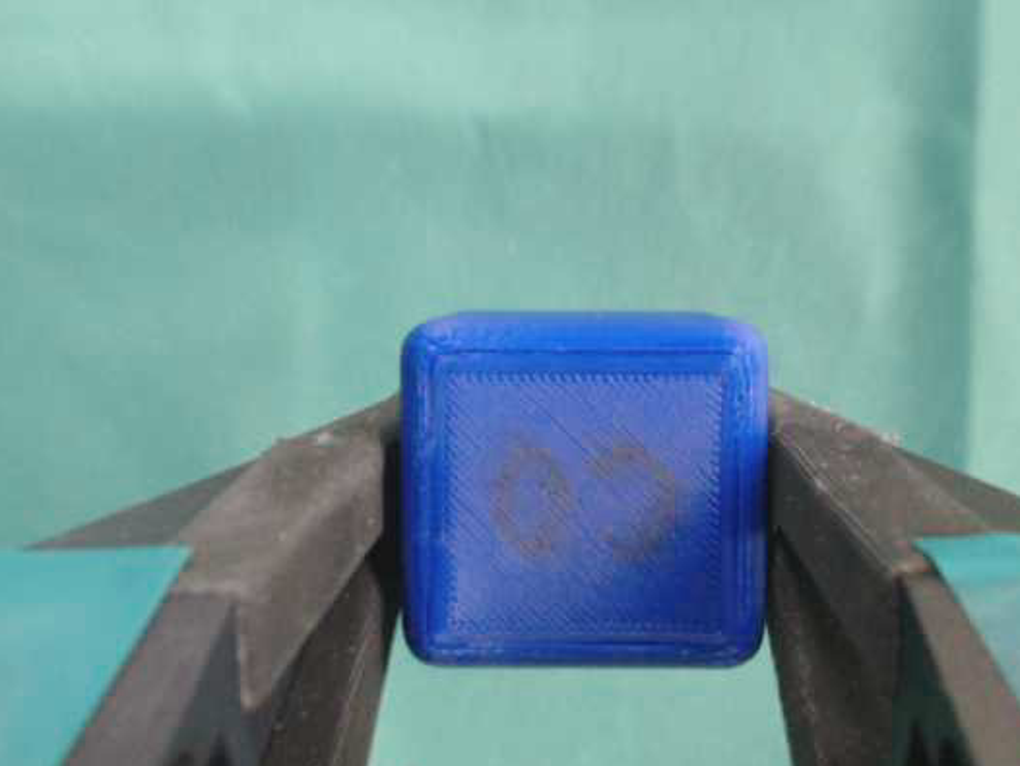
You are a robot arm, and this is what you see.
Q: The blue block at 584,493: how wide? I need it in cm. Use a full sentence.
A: The estimated width of the blue block at 584,493 is 3.9 centimeters.
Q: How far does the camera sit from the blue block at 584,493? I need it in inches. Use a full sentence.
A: The depth of the blue block at 584,493 is 5.2 inches.
